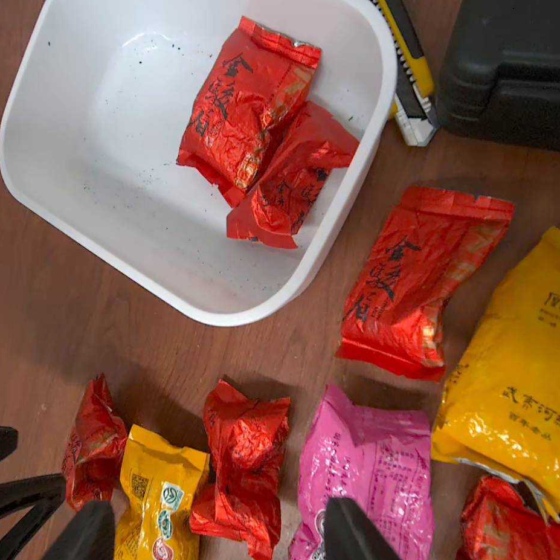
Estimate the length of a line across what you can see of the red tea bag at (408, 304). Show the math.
Physical size ≈ 9.1 cm
Opposite edges: (381, 367), (458, 193)
Size in the image = √((458 − 381)² + (367 − 193)²) = 190 px
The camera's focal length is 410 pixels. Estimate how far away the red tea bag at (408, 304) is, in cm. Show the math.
Distance from the camera = focal length × physical size ÷ size in the image = 410 × 9.1 ÷ 190 = 19.6 cm
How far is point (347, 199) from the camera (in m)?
0.182
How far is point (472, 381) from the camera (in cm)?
17.8
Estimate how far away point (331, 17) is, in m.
0.206
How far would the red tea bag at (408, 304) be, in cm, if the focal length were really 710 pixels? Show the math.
Distance from the camera = focal length × physical size ÷ size in the image = 710 × 9.1 ÷ 190 = 34.0 cm
